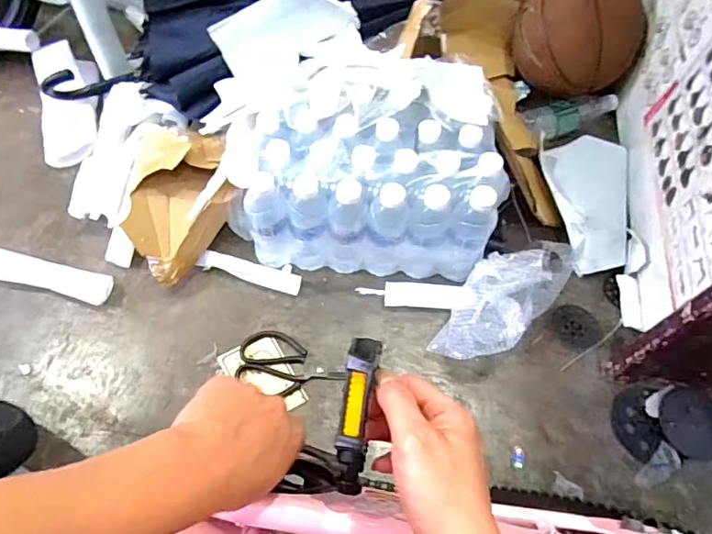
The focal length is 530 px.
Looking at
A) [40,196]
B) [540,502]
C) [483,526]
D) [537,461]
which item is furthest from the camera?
[40,196]

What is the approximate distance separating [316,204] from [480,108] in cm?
28.6

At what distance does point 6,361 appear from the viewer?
80.1 centimetres

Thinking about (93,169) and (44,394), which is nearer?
(44,394)

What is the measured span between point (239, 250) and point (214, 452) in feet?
2.098

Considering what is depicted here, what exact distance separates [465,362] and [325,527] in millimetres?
483

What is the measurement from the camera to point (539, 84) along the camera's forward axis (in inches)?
42.50

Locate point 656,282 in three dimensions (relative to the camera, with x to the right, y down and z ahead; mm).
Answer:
(472, 24, 855)

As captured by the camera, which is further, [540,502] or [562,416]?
[562,416]

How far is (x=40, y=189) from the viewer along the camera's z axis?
97.2cm

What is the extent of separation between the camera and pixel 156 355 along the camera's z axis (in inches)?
32.32

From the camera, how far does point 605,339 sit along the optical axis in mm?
860

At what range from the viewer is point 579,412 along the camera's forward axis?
0.815m

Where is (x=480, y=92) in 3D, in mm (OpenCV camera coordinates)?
(186, -263, 803)

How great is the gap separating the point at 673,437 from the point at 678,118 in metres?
0.489

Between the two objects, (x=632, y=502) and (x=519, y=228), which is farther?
(x=519, y=228)

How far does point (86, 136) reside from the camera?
1.003m

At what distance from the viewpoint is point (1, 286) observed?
86.6 cm

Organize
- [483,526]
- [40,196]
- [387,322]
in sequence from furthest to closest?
[40,196]
[387,322]
[483,526]

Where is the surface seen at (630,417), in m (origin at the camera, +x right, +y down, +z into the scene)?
(0.410, 0.226, 0.811)

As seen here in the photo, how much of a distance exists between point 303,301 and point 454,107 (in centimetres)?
38.7

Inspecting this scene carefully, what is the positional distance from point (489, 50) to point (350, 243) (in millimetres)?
573

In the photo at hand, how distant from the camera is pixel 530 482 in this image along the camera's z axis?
0.760 m
